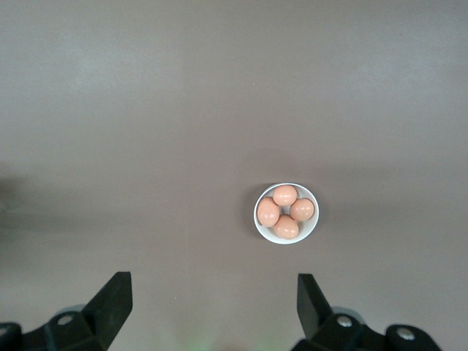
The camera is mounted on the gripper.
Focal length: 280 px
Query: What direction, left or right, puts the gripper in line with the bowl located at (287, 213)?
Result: right
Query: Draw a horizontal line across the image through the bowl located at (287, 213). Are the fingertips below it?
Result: yep
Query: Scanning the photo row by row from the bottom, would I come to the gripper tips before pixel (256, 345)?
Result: nope
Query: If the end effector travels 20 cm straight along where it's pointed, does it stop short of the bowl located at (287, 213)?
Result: yep
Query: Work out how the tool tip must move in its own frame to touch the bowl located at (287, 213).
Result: right: 11.2 cm, down: 5.4 cm, forward: 37.0 cm
